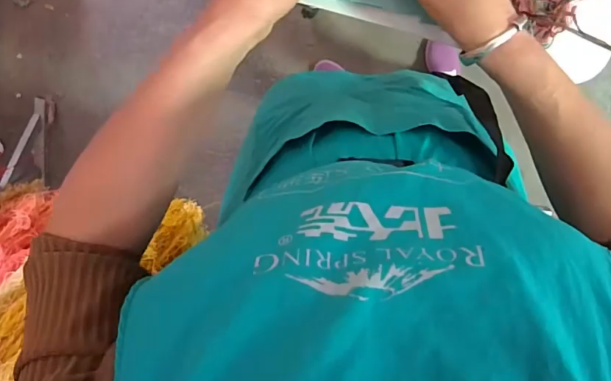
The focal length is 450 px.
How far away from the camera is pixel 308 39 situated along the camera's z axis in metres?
1.239

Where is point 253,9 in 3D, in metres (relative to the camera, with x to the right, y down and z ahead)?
(-0.035, -0.117, 0.277)

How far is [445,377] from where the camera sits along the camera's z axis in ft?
0.528

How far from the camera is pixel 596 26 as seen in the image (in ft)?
1.078

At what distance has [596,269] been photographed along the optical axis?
7.85 inches

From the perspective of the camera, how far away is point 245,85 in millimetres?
1266

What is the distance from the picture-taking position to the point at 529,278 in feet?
0.616

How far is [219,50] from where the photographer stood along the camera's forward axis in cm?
28.4

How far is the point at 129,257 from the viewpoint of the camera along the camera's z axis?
337 millimetres

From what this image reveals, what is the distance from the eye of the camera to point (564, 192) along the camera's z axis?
1.012 ft
